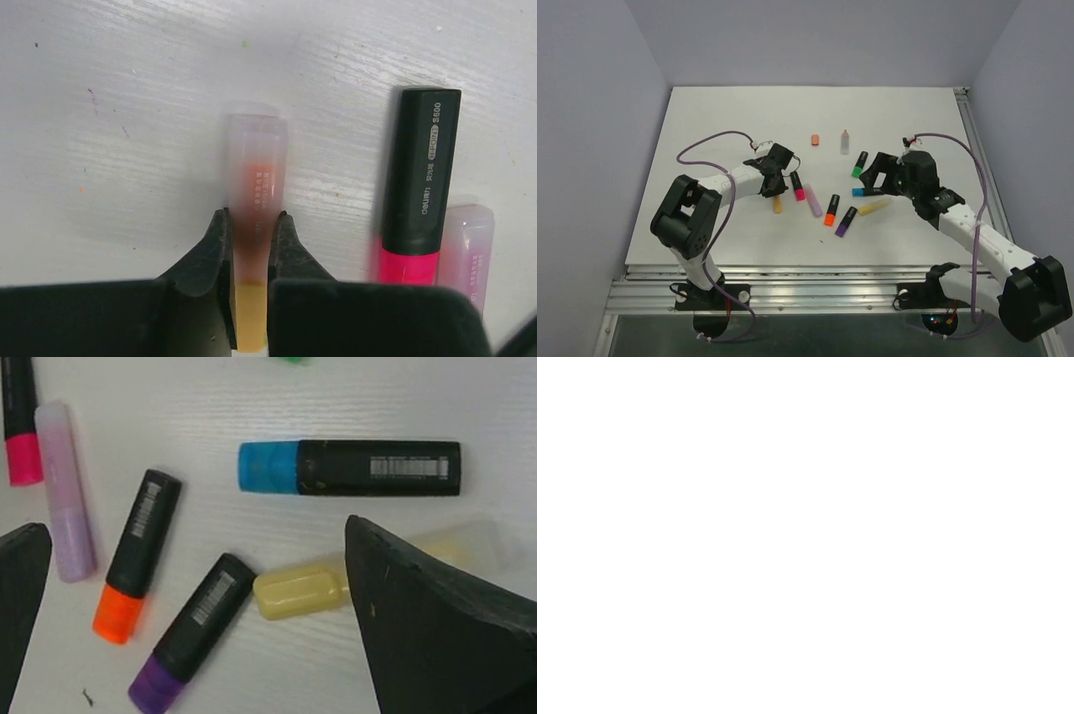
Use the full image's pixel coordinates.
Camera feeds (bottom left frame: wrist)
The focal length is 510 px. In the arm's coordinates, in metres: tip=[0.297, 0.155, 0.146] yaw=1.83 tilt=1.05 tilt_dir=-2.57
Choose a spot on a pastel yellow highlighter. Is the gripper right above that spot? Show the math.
Pastel yellow highlighter: at (308, 587)
Going straight down, the gripper lands at: (323, 522)
Offset right in the image ≈ -0.004 m
Offset up in the image ≈ -0.031 m
Image right, in the arm's axes = (cos(yaw), sin(yaw)) = (cos(1.83), sin(1.83)) = (-0.256, 0.967)
Image up, in the arm's axes = (-sin(yaw), cos(yaw)) = (-0.967, -0.256)
Move = offset right × image right + offset up × image up = -0.004 × (-0.256, 0.967) + (-0.031) × (-0.967, -0.256) = (0.031, 0.004) m
Goal = tip + move = (0.297, 0.155) + (0.031, 0.004) = (0.328, 0.159) m
Length of the move = √(0.031² + 0.004²) = 0.031 m
Lined up (within 0.02 m)? 0.031 ≥ 0.02, so no
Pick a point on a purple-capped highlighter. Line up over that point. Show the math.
Purple-capped highlighter: at (189, 635)
Going straight down, the gripper lands at: (323, 522)
Offset right in the image ≈ -0.073 m
Offset up in the image ≈ -0.060 m
Image right, in the arm's axes = (cos(yaw), sin(yaw)) = (cos(1.83), sin(1.83)) = (-0.256, 0.967)
Image up, in the arm's axes = (-sin(yaw), cos(yaw)) = (-0.967, -0.256)
Move = offset right × image right + offset up × image up = -0.073 × (-0.256, 0.967) + (-0.060) × (-0.967, -0.256) = (0.077, -0.055) m
Goal = tip + move = (0.297, 0.155) + (0.077, -0.055) = (0.374, 0.100) m
Length of the move = √(0.077² + (-0.055)²) = 0.095 m
Lined up before the move (within 0.02 m)? 0.095 ≥ 0.02, so no
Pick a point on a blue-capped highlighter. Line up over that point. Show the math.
Blue-capped highlighter: at (349, 467)
Going straight down, the gripper lands at: (323, 522)
Offset right in the image ≈ 0.019 m
Offset up in the image ≈ 0.025 m
Image right, in the arm's axes = (cos(yaw), sin(yaw)) = (cos(1.83), sin(1.83)) = (-0.256, 0.967)
Image up, in the arm's axes = (-sin(yaw), cos(yaw)) = (-0.967, -0.256)
Move = offset right × image right + offset up × image up = 0.019 × (-0.256, 0.967) + 0.025 × (-0.967, -0.256) = (-0.029, 0.012) m
Goal = tip + move = (0.297, 0.155) + (-0.029, 0.012) = (0.268, 0.167) m
Length of the move = √((-0.029)² + 0.012²) = 0.031 m
Lined up before the move (within 0.02 m)? 0.031 ≥ 0.02, so no
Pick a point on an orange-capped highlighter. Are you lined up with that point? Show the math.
Orange-capped highlighter: at (136, 555)
Going straight down, the gripper lands at: (323, 522)
Offset right in the image ≈ -0.106 m
Offset up in the image ≈ -0.018 m
Image right, in the arm's axes = (cos(yaw), sin(yaw)) = (cos(1.83), sin(1.83)) = (-0.256, 0.967)
Image up, in the arm's axes = (-sin(yaw), cos(yaw)) = (-0.967, -0.256)
Move = offset right × image right + offset up × image up = -0.106 × (-0.256, 0.967) + (-0.018) × (-0.967, -0.256) = (0.045, -0.098) m
Goal = tip + move = (0.297, 0.155) + (0.045, -0.098) = (0.342, 0.057) m
Length of the move = √(0.045² + (-0.098)²) = 0.108 m
Lined up (within 0.02 m)? 0.108 ≥ 0.02, so no
